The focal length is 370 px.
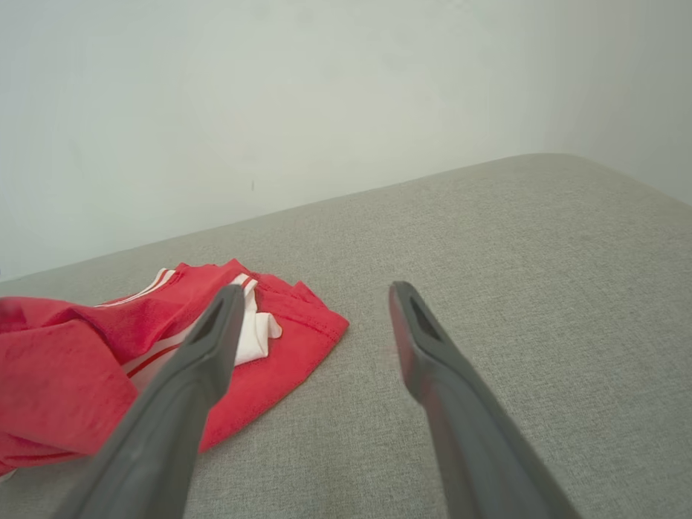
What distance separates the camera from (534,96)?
0.61 metres

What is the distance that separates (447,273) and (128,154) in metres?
0.59

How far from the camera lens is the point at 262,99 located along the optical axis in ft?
1.96

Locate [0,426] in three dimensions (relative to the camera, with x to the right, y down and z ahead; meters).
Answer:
(-0.185, 0.089, 0.174)

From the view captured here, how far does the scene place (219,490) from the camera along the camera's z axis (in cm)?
19.6

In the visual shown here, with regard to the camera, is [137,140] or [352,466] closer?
[352,466]

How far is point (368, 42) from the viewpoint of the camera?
565 millimetres

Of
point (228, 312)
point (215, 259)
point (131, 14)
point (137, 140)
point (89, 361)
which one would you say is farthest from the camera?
point (137, 140)

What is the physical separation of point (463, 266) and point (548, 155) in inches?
12.66

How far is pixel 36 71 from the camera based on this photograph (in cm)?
55.5

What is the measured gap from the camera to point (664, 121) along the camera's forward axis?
2.060 ft

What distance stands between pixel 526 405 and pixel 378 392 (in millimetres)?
84

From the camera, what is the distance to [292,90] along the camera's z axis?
592mm

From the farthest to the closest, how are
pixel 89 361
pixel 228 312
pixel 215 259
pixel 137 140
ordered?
1. pixel 137 140
2. pixel 215 259
3. pixel 89 361
4. pixel 228 312

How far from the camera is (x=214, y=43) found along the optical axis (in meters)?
0.56

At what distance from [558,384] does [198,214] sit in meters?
0.64

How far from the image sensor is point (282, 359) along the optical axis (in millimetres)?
246

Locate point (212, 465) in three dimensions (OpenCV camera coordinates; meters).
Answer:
(-0.080, 0.124, 0.206)

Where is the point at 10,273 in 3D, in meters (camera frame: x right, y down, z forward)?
(-0.704, 0.029, 0.715)

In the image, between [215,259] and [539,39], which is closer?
[215,259]

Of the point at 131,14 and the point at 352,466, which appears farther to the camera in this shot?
the point at 131,14

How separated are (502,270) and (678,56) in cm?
58.7

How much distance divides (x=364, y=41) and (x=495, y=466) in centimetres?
62.2
